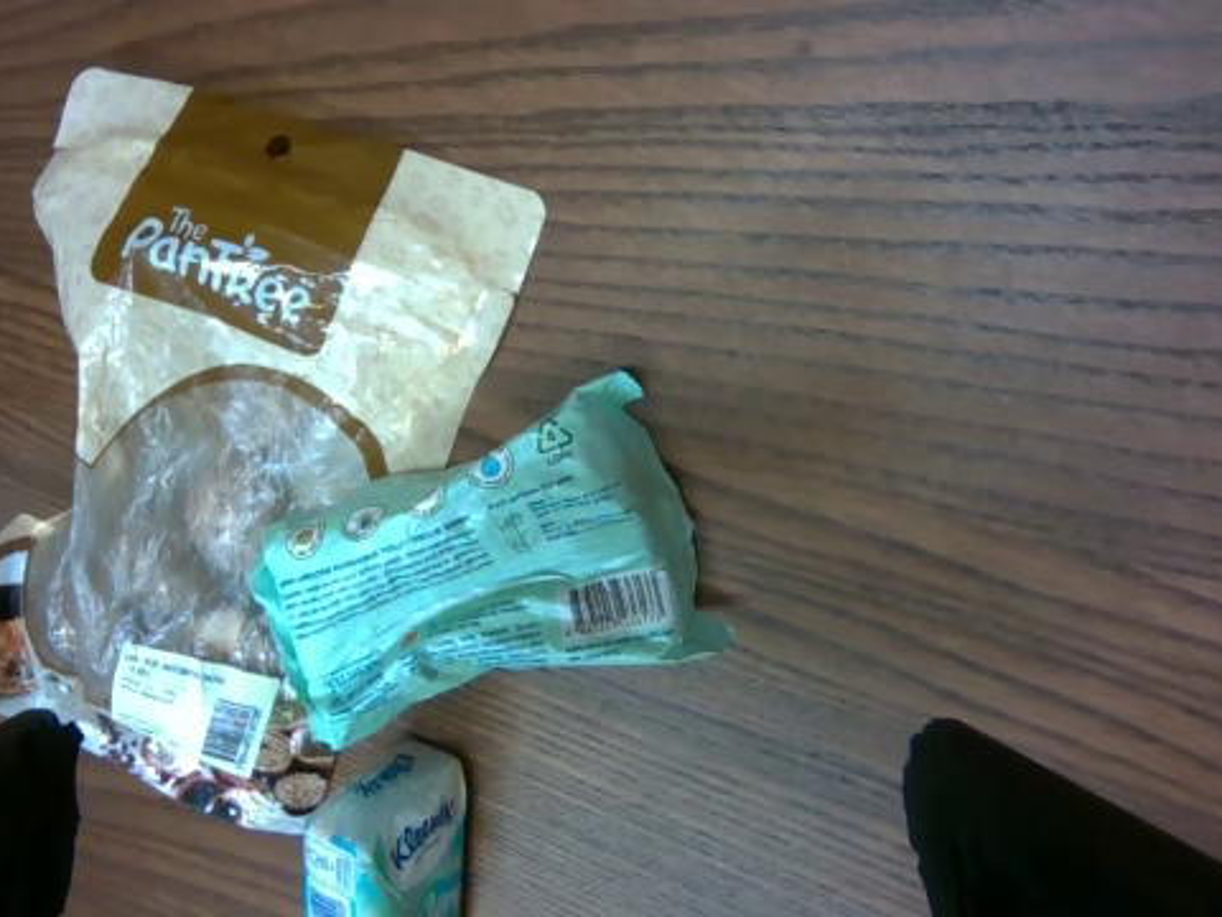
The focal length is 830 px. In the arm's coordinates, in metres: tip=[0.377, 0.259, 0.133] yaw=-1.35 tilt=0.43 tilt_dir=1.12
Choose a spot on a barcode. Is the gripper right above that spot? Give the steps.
Barcode: at (625, 602)
Spot straight below the gripper: (684, 507)
Offset right in the picture ≈ -0.011 m
Offset up in the picture ≈ -0.023 m
Picture right, in the arm's axes = (cos(yaw), sin(yaw)) = (cos(-1.35), sin(-1.35)) = (0.219, -0.976)
Picture up, in the arm's axes = (-sin(yaw), cos(yaw)) = (0.976, 0.219)
Move = offset right × picture right + offset up × picture up = -0.011 × (0.219, -0.976) + (-0.023) × (0.976, 0.219) = (-0.025, 0.006) m
New position = tip + move = (0.377, 0.259) + (-0.025, 0.006) = (0.352, 0.265) m
Distance to move = √((-0.025)² + 0.006²) = 0.026 m
Lined up (within 0.02 m)? 0.026 ≥ 0.02, so no
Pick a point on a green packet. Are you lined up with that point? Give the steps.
Green packet: at (505, 561)
Spot straight below the gripper: (684, 507)
Offset right in the picture ≈ -0.043 m
Offset up in the picture ≈ -0.014 m
Picture right, in the arm's axes = (cos(yaw), sin(yaw)) = (cos(-1.35), sin(-1.35)) = (0.219, -0.976)
Picture up, in the arm's axes = (-sin(yaw), cos(yaw)) = (0.976, 0.219)
Move = offset right × picture right + offset up × picture up = -0.043 × (0.219, -0.976) + (-0.014) × (0.976, 0.219) = (-0.023, 0.039) m
New position = tip + move = (0.377, 0.259) + (-0.023, 0.039) = (0.354, 0.298) m
Distance to move = √((-0.023)² + 0.039²) = 0.045 m
Lined up (within 0.02 m)? 0.045 ≥ 0.02, so no
